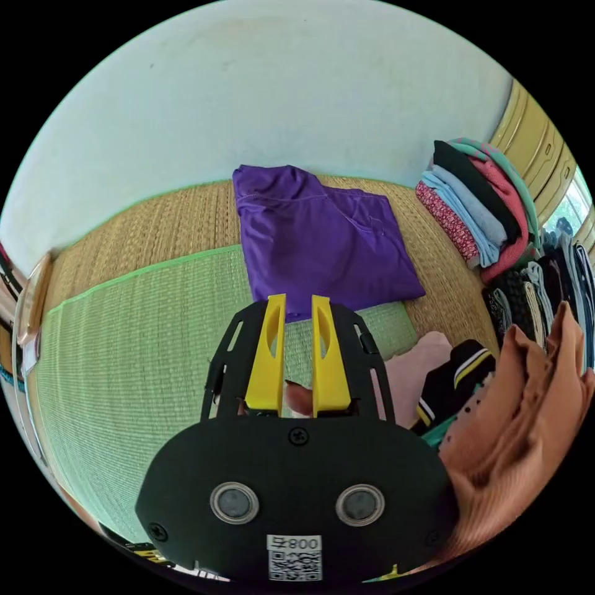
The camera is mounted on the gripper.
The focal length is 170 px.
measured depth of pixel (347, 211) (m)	0.420
